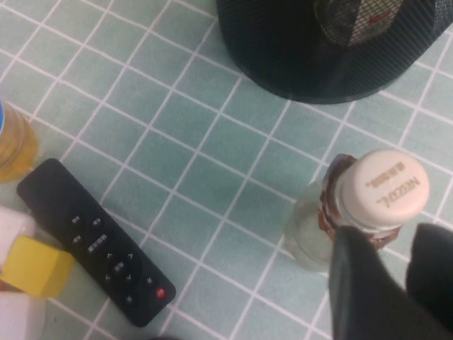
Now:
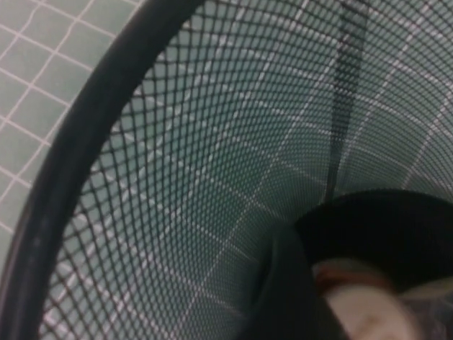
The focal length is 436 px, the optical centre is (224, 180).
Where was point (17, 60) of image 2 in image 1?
out of view
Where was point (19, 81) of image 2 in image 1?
out of view
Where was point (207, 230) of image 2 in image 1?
out of view
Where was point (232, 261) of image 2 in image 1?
out of view
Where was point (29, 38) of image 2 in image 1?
out of view
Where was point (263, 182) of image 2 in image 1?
out of view
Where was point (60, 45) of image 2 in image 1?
out of view
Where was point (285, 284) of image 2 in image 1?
on the gripper
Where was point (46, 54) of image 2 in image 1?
out of view
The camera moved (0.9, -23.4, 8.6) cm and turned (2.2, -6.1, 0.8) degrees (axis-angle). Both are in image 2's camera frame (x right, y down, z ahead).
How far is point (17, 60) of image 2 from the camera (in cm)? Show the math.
Match in image 1: out of view, so can't triangulate
Depth by eye: about 46.3 cm
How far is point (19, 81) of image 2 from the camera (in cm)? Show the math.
Match in image 1: out of view, so can't triangulate
Depth by eye: about 45.4 cm
